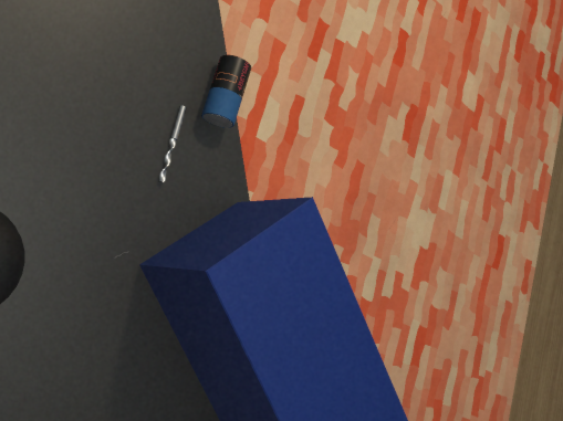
Please compute the straight-line distance between the battery @ (227, 91) and the box @ (278, 335). Answer in millimeters. Answer: around 186 millimetres
what's the real distance the point at (216, 320) to the point at (207, 117)
Answer in millimeters. Answer: around 162 millimetres
I'd like the distance from the camera to the point at (207, 117). Answer in millimeters. Answer: around 478 millimetres
Checking: how far is the box @ (278, 335) from my camera right now (millimeters)? Answer: around 406 millimetres
What's the z-distance of the battery @ (227, 91) from the camera (millimeters)? Answer: around 470 millimetres
What's the z-distance of the point at (429, 267) from the camera (millimeters)? Answer: around 646 millimetres
Which of the point at (311, 98) and the point at (551, 318) is at the greater distance from the camera? Answer: the point at (551, 318)
